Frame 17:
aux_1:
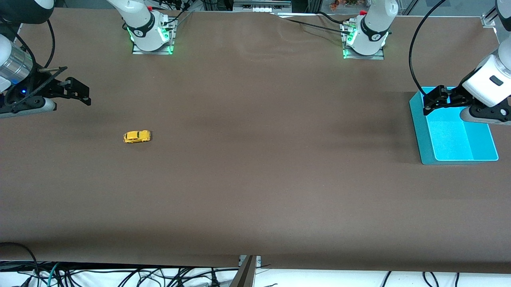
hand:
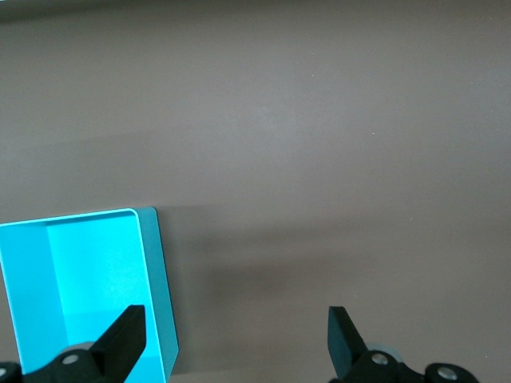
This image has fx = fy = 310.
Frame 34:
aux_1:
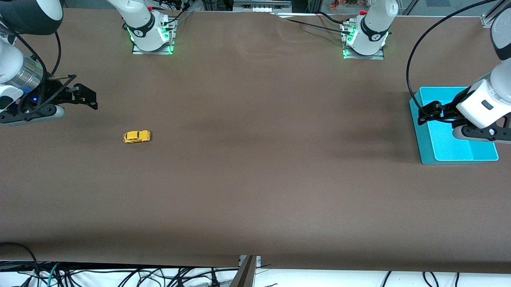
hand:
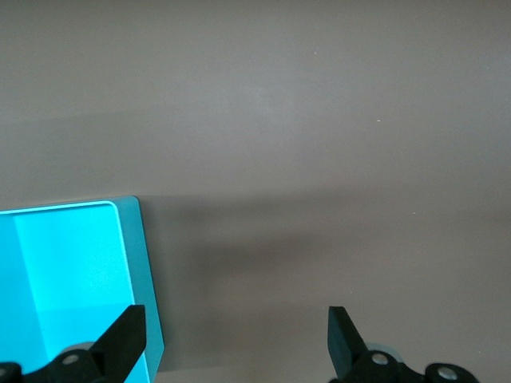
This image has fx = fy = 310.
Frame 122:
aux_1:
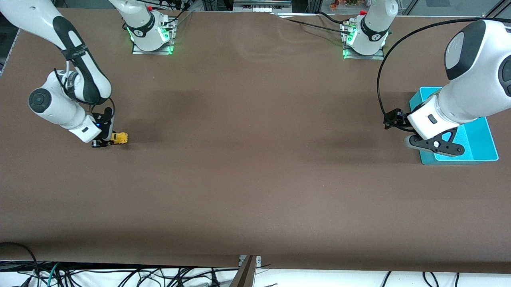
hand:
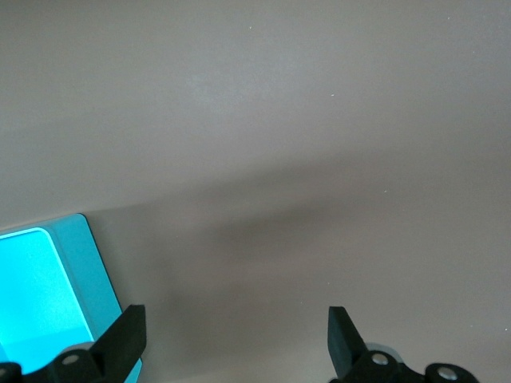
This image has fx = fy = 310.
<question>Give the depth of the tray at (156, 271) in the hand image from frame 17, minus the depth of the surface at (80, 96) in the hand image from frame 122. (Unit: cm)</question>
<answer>9.3 cm</answer>
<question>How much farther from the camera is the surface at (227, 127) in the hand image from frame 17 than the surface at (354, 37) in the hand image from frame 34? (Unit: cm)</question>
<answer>7.9 cm</answer>
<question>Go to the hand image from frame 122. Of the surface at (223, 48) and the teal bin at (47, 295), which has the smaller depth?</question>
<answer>the surface at (223, 48)</answer>
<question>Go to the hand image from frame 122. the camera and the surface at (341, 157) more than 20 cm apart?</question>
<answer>yes</answer>
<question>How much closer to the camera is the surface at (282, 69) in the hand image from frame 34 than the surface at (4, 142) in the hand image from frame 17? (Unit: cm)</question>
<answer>9.1 cm</answer>
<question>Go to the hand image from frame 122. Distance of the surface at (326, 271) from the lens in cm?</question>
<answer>52.5 cm</answer>
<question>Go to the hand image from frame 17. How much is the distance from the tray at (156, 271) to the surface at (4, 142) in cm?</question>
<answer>39.3 cm</answer>
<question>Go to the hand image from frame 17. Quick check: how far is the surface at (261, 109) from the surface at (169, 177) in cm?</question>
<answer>21.6 cm</answer>
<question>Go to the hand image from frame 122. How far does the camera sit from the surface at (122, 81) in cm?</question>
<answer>45.0 cm</answer>
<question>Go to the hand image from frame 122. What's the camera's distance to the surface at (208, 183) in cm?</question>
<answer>48.7 cm</answer>
